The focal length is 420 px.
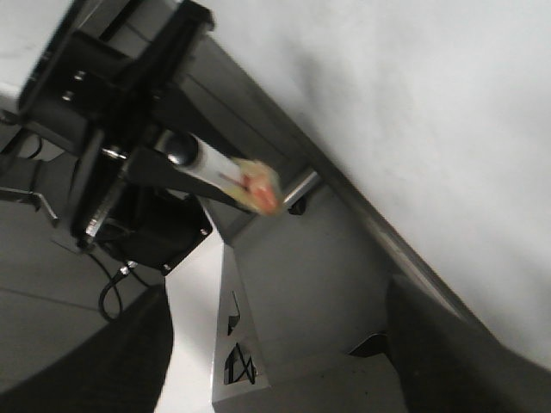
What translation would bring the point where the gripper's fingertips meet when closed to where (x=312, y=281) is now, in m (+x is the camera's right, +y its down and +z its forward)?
(0.108, 0.245, 1.268)

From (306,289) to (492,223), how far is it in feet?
3.962

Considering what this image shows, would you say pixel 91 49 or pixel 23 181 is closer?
pixel 91 49

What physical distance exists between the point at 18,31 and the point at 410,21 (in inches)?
7.24

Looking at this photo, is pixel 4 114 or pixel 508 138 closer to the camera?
pixel 508 138

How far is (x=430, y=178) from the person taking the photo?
243mm

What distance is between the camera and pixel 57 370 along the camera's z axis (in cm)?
7.4

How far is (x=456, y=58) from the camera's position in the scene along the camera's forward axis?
0.205 meters

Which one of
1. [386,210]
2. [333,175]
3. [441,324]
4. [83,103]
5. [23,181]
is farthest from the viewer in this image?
[23,181]

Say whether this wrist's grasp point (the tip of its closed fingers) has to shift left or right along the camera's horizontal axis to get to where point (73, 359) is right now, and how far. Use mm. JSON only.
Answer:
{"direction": "left", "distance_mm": 38}

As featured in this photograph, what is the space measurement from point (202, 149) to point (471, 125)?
13.0cm

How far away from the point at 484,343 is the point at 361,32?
22.7cm

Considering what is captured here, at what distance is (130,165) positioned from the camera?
0.708ft

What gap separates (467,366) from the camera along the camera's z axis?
7.2 centimetres

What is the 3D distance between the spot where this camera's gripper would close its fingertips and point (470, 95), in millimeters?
149

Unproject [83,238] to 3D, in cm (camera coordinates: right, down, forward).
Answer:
(-11.2, 2.4, 24.2)

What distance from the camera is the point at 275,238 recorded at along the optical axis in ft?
5.053

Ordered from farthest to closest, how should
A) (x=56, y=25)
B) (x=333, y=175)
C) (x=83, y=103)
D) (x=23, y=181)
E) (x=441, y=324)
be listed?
1. (x=23, y=181)
2. (x=333, y=175)
3. (x=83, y=103)
4. (x=56, y=25)
5. (x=441, y=324)

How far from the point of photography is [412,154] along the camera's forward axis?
252 millimetres

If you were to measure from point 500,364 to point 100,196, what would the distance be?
0.710 ft

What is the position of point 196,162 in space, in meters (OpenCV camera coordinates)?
(-0.035, -0.015, 0.182)

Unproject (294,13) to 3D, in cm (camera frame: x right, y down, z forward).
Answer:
(1.3, -14.7, 33.9)

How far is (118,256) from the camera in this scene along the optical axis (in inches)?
20.91

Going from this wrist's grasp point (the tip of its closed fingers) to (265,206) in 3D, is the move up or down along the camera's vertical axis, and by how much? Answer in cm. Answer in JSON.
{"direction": "up", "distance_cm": 2.8}

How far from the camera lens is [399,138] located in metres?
0.259

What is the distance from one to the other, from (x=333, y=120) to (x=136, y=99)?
156mm

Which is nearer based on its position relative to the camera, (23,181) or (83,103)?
(83,103)
